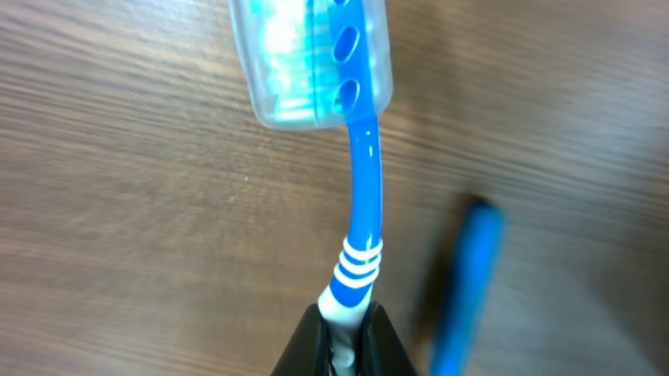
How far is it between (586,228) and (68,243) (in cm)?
20.3

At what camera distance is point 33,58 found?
0.123 metres

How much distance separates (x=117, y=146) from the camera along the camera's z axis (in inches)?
5.28

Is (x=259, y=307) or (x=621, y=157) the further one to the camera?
(x=259, y=307)

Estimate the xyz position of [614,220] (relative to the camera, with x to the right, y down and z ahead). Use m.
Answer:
(0.109, 0.013, 0.142)

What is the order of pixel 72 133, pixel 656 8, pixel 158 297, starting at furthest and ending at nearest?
1. pixel 158 297
2. pixel 72 133
3. pixel 656 8

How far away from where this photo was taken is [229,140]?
0.132 m

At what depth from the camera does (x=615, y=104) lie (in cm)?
12.3

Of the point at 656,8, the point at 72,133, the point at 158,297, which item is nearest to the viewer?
the point at 656,8

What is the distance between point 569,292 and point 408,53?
0.401ft

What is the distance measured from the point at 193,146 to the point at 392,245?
82 millimetres

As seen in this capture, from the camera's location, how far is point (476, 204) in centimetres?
14.0

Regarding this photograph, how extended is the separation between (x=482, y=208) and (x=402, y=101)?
5.1 cm

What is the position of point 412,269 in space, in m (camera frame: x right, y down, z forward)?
(0.032, 0.033, 0.153)

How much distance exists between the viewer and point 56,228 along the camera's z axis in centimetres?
14.9

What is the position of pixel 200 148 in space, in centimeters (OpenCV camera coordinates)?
(-4.7, -1.4, 13.4)

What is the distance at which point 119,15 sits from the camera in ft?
0.383

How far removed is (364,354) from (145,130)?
10.4cm

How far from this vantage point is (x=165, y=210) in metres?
0.144

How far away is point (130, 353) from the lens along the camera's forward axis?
17.6 cm

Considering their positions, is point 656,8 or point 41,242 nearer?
point 656,8

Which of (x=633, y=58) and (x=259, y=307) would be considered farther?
(x=259, y=307)

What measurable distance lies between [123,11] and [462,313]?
0.524 feet
